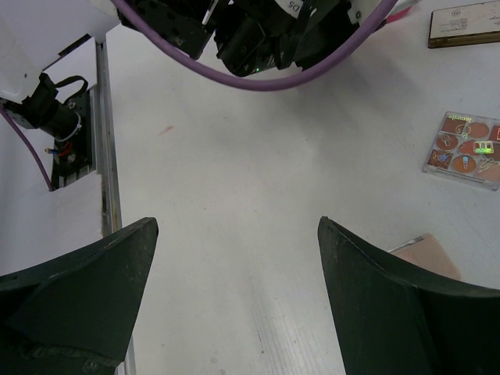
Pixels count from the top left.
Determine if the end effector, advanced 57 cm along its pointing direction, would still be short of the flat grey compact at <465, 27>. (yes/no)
no

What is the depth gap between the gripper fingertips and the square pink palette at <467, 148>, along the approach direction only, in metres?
The square pink palette at <467, 148>: 0.144 m.

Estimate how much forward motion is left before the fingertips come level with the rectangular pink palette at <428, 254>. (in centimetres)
Approximately 4.9 cm.

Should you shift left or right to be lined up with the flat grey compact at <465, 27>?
The flat grey compact at <465, 27>? right.

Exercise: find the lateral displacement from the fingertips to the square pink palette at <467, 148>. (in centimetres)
Around 22.2 cm to the right.

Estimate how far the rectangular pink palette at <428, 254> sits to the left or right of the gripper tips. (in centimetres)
Maybe 16.7 cm to the right.

